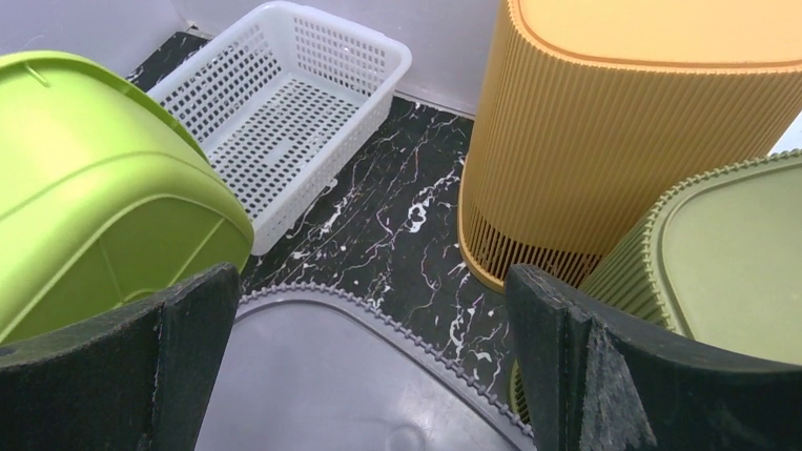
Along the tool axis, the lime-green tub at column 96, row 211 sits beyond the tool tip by 4.9 cm.
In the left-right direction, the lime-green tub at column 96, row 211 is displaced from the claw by 12.3 cm to the left.
